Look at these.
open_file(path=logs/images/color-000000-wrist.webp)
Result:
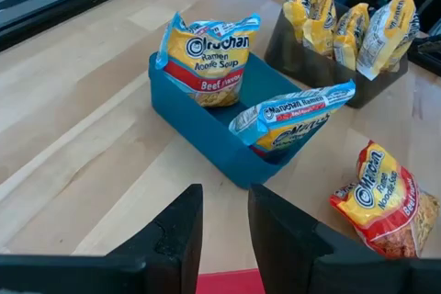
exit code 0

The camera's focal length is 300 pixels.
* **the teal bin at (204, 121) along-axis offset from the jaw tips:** 8 inches
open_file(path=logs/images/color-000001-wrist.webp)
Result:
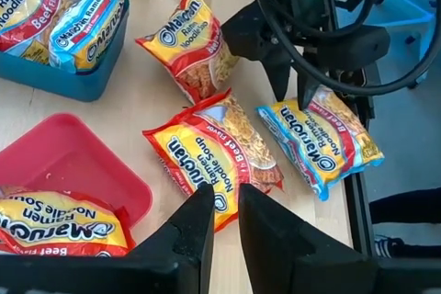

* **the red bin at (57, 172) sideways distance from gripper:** Left 6 inches
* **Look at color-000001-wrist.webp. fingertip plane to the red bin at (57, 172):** 7 inches
